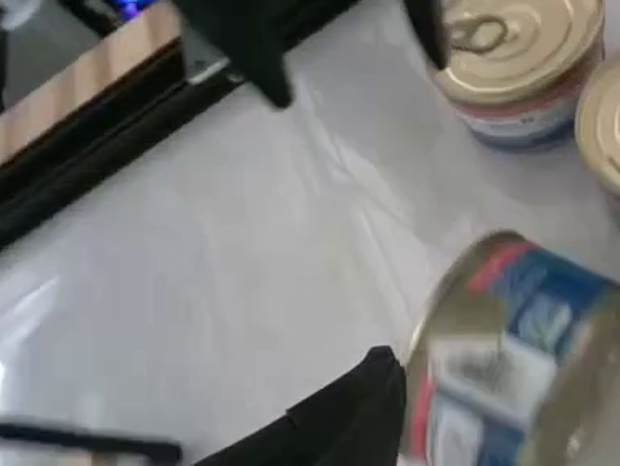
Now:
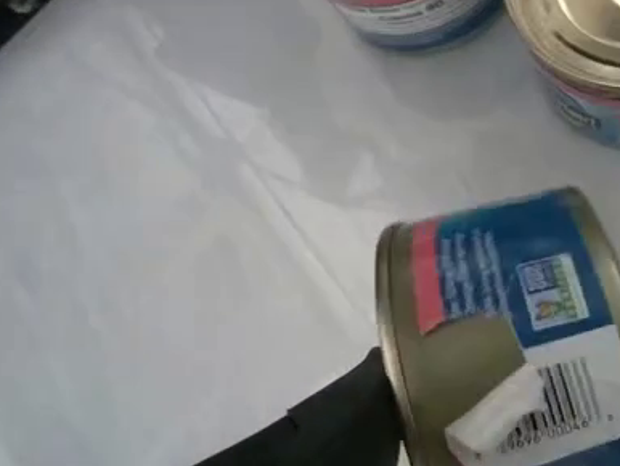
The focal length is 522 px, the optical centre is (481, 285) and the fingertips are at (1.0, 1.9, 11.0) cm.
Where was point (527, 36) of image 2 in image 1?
[587, 157]
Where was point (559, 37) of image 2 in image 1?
[612, 162]
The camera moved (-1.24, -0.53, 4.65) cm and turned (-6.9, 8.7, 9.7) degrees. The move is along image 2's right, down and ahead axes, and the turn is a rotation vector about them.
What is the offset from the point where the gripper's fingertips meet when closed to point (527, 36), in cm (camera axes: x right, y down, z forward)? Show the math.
In image 1: (587, 157)
Lens distortion: small
Without the rotation = (587, 157) rotated by (6.9, -8.7, -9.7) degrees = (480, 81)
Shift in x = 480 - 527 = -47 px
Pixels from centre = 480 - 481 = -1 px
Depth = (focal length * move right - pixels from centre * move ahead) / shift = (522 * (-1.24) - (-1) * 4.65) / (-47) = (-647.28 - (-4.65)) / (-47) = -642.63 / (-47) = 13.7 cm
Right of the camera = (x - centre x) * depth / focal length = (527 - 481) * 13.7 / 522 = 1.2 cm
Down from the camera = (y - centre y) * depth / focal length = (36 - 285) * 13.7 / 522 = -6.5 cm
From the fingertips = (right, down, depth) - fingertips = (1.2, -6.5, 13.7) - (1.0, 1.9, 11.0) = (0.2, -8.4, 2.7) cm
Between the fingers? no
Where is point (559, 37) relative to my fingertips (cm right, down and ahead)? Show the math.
In image 1: (612, 162)
Lens distortion: small
Without the rotation = (612, 162) rotated by (6.9, -8.7, -9.7) degrees = (506, 83)
Shift in x = 506 - 559 = -53 px
Pixels from centre = 506 - 481 = 25 px
Depth = (focal length * move right - pixels from centre * move ahead) / shift = (522 * (-1.24) - 25 * 4.65) / (-53) = (-647.28 - 116.25) / (-53) = -763.53 / (-53) = 14.4 cm
Right of the camera = (x - centre x) * depth / focal length = (559 - 481) * 14.4 / 522 = 2.2 cm
Down from the camera = (y - centre y) * depth / focal length = (37 - 285) * 14.4 / 522 = -6.8 cm
From the fingertips = (right, down, depth) - fingertips = (2.2, -6.8, 14.4) - (1.0, 1.9, 11.0) = (1.2, -8.7, 3.4) cm
Between the fingers? no
